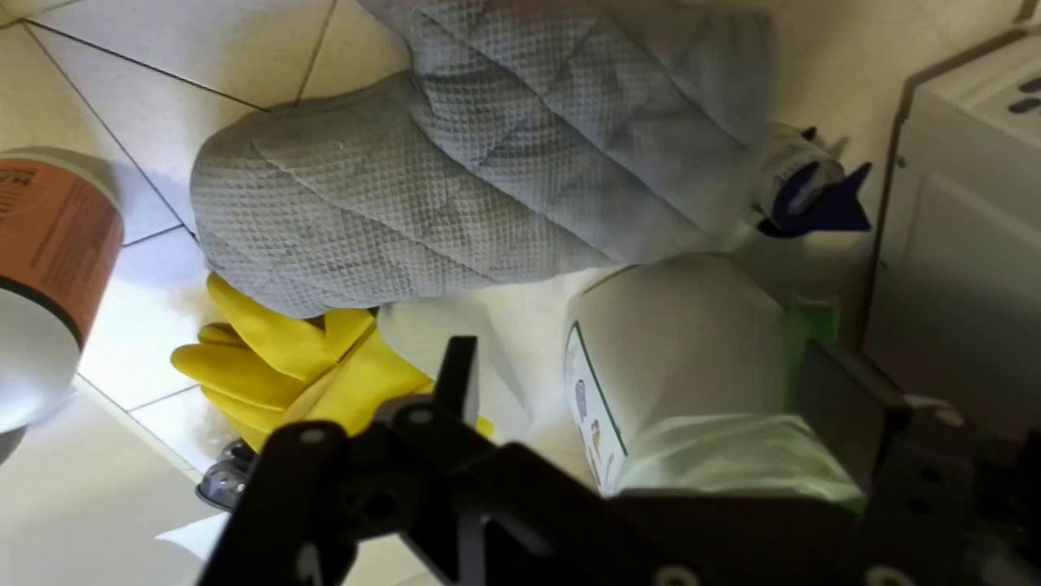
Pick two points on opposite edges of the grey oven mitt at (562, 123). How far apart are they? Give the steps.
Physical size ≈ 30.8 cm
Edges: (192, 180), (768, 92)
Apparent size = √((768 − 192)² + (180 − 92)²) = 583 px
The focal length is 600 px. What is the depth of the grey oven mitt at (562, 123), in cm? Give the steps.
Distance from the camera = focal length × physical size / apparent size = 600 × 30.8 / 583 = 31.7 cm
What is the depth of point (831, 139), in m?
0.426
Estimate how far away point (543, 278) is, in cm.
38.3
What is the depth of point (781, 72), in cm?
37.8
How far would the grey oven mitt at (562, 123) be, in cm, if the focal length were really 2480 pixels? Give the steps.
Distance from the camera = focal length × physical size / apparent size = 2480 × 30.8 / 583 = 131.0 cm
